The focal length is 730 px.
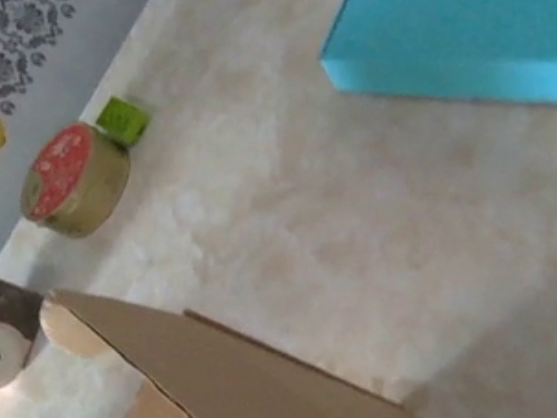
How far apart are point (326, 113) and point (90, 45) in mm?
408

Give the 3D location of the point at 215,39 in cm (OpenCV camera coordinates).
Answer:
(-5.3, -14.9, 66.4)

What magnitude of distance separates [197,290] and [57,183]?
7.72 inches

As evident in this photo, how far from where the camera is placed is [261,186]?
0.530 m

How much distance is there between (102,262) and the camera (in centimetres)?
62.9

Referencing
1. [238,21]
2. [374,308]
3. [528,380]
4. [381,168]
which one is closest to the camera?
[528,380]

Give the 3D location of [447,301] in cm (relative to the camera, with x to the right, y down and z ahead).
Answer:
(9.1, 4.9, 37.9)

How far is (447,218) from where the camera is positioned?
0.404 meters

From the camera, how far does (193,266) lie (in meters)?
0.544

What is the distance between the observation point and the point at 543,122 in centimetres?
38.7

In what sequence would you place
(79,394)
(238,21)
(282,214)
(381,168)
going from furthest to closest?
(238,21)
(79,394)
(282,214)
(381,168)

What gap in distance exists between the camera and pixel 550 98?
1.254ft

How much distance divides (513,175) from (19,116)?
586 mm

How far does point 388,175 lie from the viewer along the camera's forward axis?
1.476 ft

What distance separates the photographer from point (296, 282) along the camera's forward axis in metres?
0.464

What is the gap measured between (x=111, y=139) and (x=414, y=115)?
0.323 m

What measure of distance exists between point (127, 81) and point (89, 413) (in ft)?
1.092

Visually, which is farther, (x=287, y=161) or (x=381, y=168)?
(x=287, y=161)

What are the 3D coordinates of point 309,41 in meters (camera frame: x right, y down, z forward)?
(0.026, -0.128, 0.568)

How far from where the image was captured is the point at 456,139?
1.393ft

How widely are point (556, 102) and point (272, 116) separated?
23.1 centimetres

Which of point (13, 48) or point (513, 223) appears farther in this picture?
point (13, 48)
